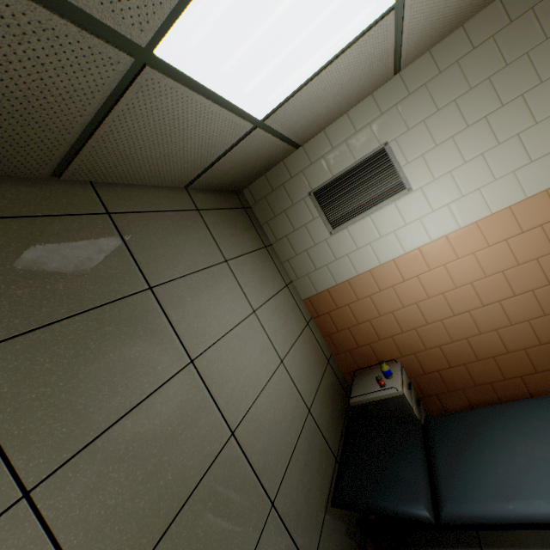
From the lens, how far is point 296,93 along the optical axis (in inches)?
71.9

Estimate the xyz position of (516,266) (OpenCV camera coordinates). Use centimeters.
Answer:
(210, -7, 239)

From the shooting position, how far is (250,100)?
5.37 ft

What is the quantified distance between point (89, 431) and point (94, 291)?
0.60 m

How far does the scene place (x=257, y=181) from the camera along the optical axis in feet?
10.2

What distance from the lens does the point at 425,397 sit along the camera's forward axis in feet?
9.70

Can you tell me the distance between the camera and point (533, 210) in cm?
226

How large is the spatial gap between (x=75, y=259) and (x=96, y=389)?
24.2 inches

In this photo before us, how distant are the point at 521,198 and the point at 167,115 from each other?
2729 mm

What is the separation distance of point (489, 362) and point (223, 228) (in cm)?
283

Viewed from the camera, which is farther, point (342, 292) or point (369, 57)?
point (342, 292)

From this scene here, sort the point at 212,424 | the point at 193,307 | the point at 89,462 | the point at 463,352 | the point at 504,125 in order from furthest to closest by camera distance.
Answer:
the point at 463,352 > the point at 504,125 > the point at 193,307 > the point at 212,424 > the point at 89,462

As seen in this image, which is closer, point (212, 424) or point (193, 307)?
point (212, 424)

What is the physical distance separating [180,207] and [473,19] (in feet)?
8.82

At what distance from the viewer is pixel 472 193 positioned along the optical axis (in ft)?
7.82

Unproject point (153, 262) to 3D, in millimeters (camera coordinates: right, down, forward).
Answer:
(-744, -76, 1684)

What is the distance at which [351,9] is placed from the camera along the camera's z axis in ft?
4.49

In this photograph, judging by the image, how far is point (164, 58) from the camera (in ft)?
3.57

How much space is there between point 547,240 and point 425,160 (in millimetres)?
1181

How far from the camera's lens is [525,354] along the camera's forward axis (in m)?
2.52

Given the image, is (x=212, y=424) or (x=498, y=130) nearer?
(x=212, y=424)

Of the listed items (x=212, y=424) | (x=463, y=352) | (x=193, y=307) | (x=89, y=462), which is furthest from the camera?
(x=463, y=352)

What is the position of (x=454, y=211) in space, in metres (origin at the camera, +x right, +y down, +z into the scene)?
(1.61, -0.57, 2.46)
